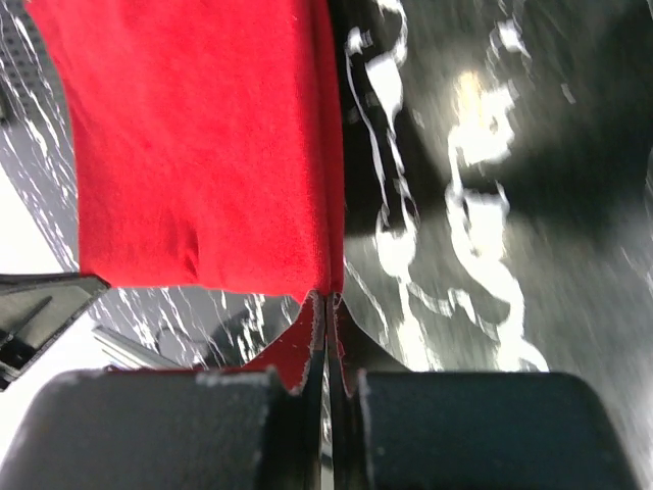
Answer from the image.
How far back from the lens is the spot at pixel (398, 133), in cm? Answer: 16
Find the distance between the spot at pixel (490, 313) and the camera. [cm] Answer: 17
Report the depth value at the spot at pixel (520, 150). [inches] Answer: 5
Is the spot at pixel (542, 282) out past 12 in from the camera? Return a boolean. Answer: false
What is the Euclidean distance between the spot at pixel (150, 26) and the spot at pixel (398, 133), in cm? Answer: 14
